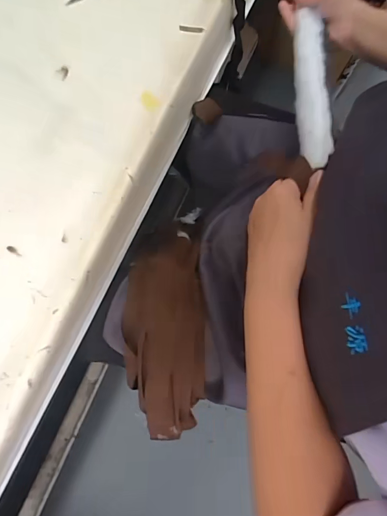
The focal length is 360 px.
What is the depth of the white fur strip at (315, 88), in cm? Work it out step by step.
Edges: (304, 7), (317, 169)
Actual size ~ 19.7 cm
Size in the image = sqrt((317 - 304)**2 + (169 - 7)**2) = 163 px
Distance from the camera = focal length * actual size / size in the image = 360 * 19.7 / 163 = 43.5 cm
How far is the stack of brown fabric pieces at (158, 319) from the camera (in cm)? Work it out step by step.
Edges: (166, 229), (165, 440)
Actual size ~ 28.0 cm
Size in the image = sqrt((166 - 165)**2 + (440 - 229)**2) = 211 px
Distance from the camera = focal length * actual size / size in the image = 360 * 28.0 / 211 = 47.8 cm
